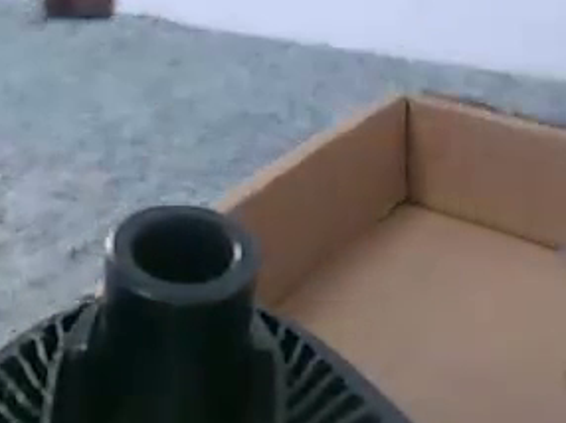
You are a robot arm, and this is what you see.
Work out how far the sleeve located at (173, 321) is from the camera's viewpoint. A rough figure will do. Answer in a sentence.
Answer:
Relative to the camera, the sleeve located at (173, 321) sits at a depth of 10 cm.
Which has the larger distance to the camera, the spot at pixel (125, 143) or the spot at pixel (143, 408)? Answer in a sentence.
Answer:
Between the spot at pixel (125, 143) and the spot at pixel (143, 408), the more distant from the lens is the spot at pixel (125, 143).
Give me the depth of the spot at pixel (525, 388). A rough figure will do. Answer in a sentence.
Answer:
The distance between the lens and the spot at pixel (525, 388) is 24 cm.
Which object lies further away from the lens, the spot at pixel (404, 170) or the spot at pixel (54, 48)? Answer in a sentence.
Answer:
Comparing the spot at pixel (54, 48) and the spot at pixel (404, 170), the more distant object is the spot at pixel (54, 48).
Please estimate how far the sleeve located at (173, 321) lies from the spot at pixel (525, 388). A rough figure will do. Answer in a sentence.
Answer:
The estimated distance from the spot at pixel (525, 388) to the sleeve located at (173, 321) is 16 cm.
